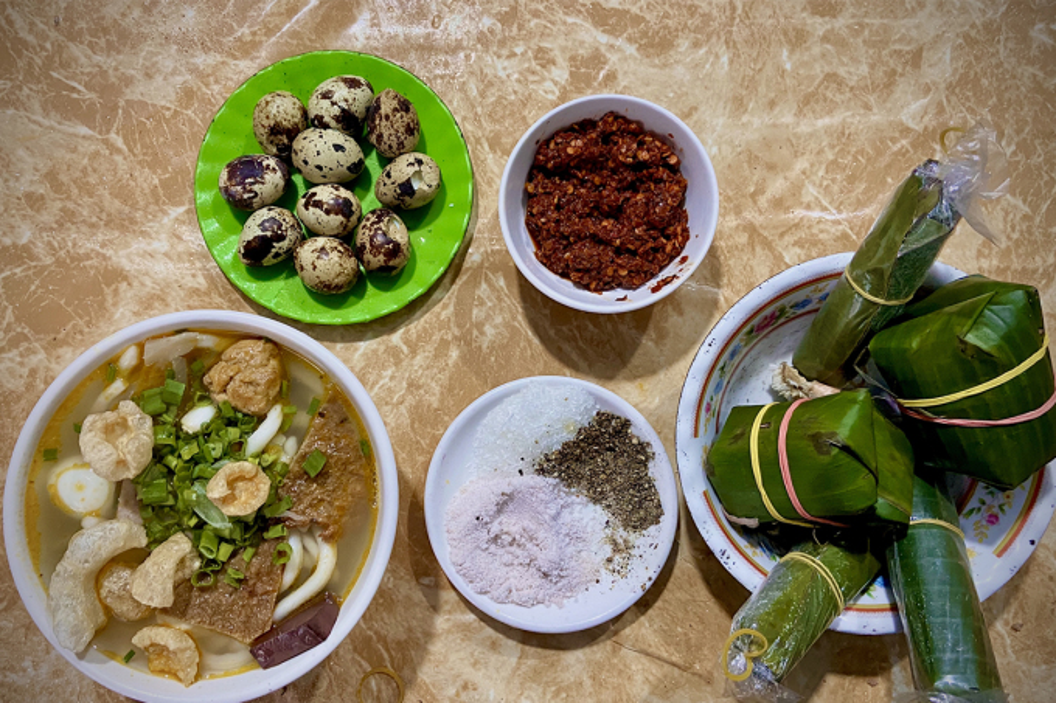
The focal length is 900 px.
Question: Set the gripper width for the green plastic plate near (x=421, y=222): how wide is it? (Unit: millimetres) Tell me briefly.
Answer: In reality, the green plastic plate near (x=421, y=222) is 152mm wide.

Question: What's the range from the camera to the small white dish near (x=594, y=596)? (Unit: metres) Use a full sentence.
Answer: The distance from the camera to the small white dish near (x=594, y=596) is 0.479m.

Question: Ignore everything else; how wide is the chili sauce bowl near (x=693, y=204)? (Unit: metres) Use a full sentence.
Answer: A grasp on the chili sauce bowl near (x=693, y=204) requires a jaw opening of about 0.115m.

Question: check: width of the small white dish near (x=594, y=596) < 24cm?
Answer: yes

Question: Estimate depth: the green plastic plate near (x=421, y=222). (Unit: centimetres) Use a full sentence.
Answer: The camera is separated from the green plastic plate near (x=421, y=222) by 50.0cm.

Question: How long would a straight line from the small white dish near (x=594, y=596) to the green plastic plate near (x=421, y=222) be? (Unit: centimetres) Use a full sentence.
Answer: The actual distance between the small white dish near (x=594, y=596) and the green plastic plate near (x=421, y=222) is close to 22.4cm.

